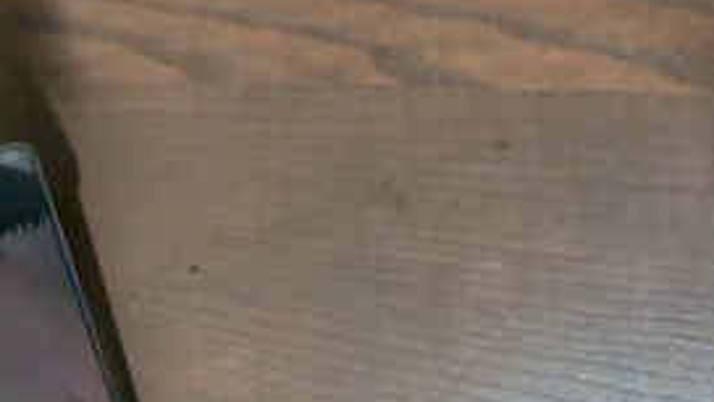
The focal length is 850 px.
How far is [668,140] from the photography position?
0.225m

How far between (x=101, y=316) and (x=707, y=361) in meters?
0.223

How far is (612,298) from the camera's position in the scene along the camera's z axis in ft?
0.752

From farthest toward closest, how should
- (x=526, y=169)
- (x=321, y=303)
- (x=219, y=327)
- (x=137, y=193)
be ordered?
(x=137, y=193), (x=219, y=327), (x=321, y=303), (x=526, y=169)

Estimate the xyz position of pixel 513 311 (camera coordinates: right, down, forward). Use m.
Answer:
(0.046, 0.032, 0.246)

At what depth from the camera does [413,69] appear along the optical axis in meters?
0.272

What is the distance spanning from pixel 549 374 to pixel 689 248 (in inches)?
2.12

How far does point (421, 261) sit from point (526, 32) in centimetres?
7.6

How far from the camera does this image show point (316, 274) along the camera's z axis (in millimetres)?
285

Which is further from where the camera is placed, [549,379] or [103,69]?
[103,69]

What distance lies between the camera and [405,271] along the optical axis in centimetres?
26.7

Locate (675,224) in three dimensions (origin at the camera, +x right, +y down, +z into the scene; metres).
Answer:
(0.087, 0.006, 0.222)

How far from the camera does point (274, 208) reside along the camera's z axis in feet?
0.974

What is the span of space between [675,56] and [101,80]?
0.217m

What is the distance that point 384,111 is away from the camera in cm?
27.6

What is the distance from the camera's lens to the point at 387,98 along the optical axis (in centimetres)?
27.6

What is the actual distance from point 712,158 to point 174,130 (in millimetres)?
191

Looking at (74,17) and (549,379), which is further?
(74,17)

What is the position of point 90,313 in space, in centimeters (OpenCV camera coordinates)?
(-9.6, 4.2, 33.4)

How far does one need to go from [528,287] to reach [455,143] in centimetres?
5.0

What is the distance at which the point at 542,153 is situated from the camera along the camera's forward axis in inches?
9.65

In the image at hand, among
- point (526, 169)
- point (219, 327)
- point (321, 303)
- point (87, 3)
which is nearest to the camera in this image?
point (526, 169)

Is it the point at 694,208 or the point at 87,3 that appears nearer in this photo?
the point at 694,208
